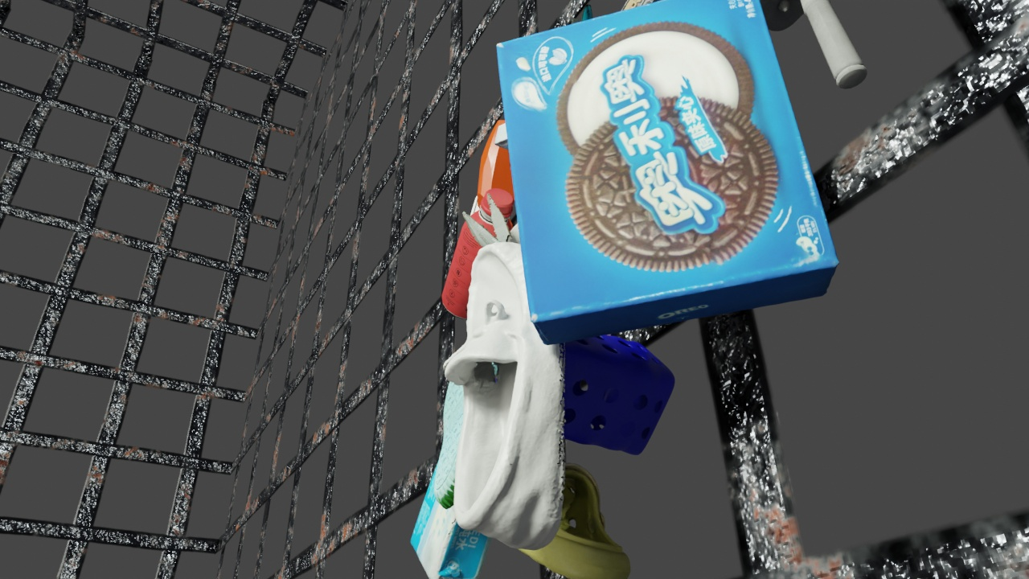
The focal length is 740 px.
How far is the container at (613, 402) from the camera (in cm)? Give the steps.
Edge pixels: (621, 337), (622, 452)
True span: about 9.5 cm
Span in the image = sqrt((622 - 621)^2 + (452 - 337)^2) = 115 px
Depth = focal length * true span / span in the image = 740 * 9.5 / 115 = 61.1 cm
